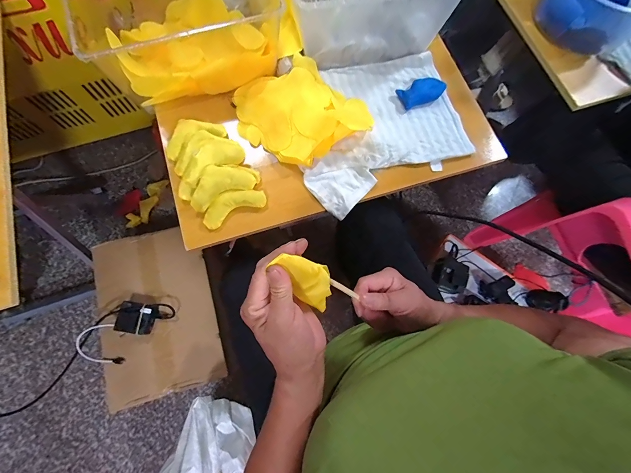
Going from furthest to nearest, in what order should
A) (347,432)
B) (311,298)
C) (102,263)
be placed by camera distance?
1. (102,263)
2. (311,298)
3. (347,432)

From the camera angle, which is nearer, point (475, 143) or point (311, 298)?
point (311, 298)

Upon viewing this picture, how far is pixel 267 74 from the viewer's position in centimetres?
52.5

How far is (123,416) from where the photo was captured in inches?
32.34

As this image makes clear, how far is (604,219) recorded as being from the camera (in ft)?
1.794

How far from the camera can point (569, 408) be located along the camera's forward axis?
20.1 cm

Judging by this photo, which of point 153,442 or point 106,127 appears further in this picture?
point 106,127

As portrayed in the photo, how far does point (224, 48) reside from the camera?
1.756 feet

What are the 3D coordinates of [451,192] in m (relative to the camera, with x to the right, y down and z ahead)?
(0.505, -0.163, 1.058)

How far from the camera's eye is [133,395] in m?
0.683

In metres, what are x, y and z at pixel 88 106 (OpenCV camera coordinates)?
(-0.733, -0.421, 0.918)

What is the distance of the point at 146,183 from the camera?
3.380 feet

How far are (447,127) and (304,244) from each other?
0.432m

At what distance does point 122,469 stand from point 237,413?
19.95 inches

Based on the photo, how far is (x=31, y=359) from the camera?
0.855m

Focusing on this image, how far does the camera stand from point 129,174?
103.2 centimetres

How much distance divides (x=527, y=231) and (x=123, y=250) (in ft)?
3.606

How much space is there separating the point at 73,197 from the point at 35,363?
0.548 metres

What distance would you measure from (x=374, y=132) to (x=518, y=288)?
608 millimetres

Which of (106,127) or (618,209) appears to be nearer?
(618,209)

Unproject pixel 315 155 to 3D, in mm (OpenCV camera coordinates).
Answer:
(0, -142, 496)

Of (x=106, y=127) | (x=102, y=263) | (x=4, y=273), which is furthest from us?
(x=106, y=127)

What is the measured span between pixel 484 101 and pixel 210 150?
1.210 meters
